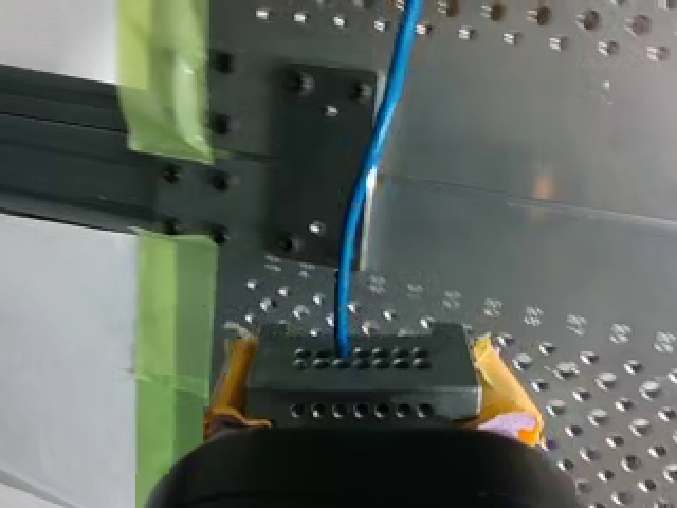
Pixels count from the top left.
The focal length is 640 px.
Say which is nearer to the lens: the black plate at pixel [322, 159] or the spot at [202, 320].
The black plate at pixel [322, 159]

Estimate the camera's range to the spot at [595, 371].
12.2 inches

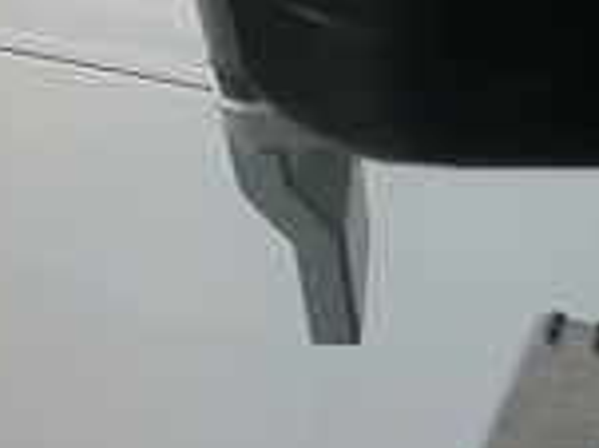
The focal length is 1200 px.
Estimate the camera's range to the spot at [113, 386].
55.1 inches

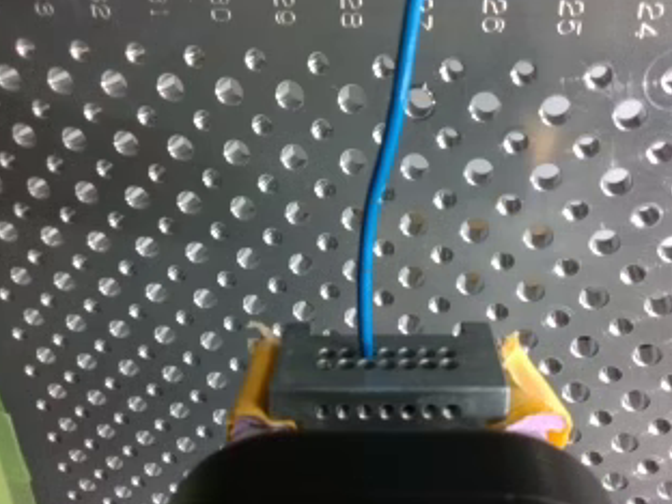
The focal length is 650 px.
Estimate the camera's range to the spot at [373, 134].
7.9 inches

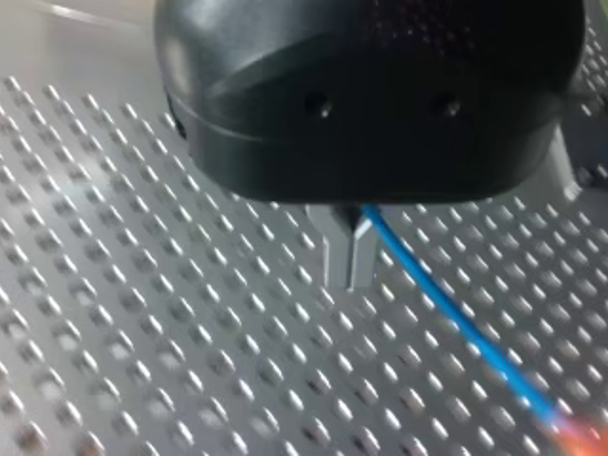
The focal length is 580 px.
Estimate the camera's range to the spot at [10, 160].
10.7 inches

